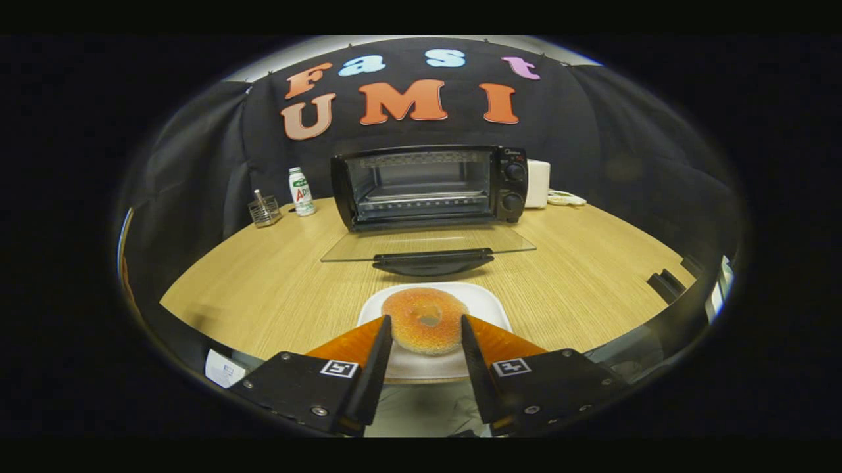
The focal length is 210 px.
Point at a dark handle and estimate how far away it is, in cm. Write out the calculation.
Location: (432, 261)
Edge pixels: (374, 267), (492, 260)
Size in the image = √((492 − 374)² + (267 − 260)²) = 118 px
True size ≈ 15.3 cm
Distance = focal length × true size / size in the image = 210 × 15.3 / 118 = 27.2 cm
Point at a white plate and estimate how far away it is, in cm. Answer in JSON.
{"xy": [489, 300], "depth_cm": 22.2}
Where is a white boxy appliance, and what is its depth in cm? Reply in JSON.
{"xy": [537, 184], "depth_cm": 47.9}
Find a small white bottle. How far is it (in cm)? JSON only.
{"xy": [300, 192], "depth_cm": 56.0}
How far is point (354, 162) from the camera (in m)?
0.36
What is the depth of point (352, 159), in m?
0.35
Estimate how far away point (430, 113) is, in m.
0.78
